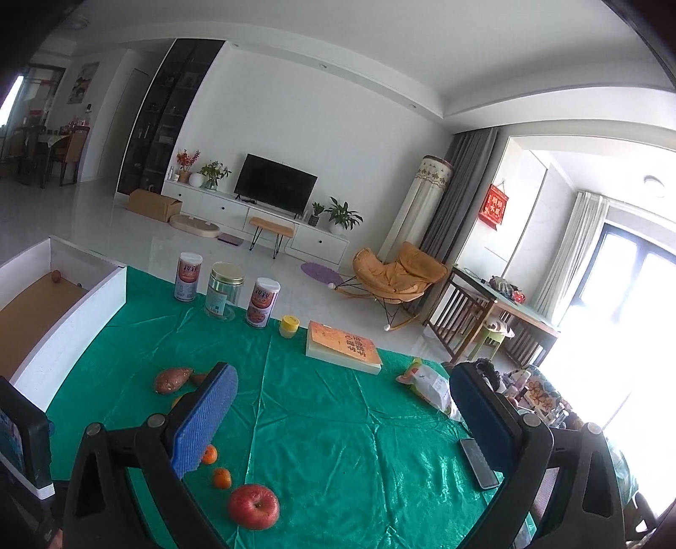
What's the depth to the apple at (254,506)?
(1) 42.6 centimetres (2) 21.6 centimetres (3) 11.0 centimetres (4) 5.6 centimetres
2
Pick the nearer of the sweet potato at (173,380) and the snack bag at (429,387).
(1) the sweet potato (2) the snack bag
1
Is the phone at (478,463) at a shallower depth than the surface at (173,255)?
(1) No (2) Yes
2
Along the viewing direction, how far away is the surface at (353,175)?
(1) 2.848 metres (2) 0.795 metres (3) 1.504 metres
1
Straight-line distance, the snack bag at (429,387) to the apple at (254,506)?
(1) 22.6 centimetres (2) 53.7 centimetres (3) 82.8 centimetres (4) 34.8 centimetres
2
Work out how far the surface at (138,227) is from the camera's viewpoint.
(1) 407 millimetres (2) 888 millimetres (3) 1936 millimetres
3
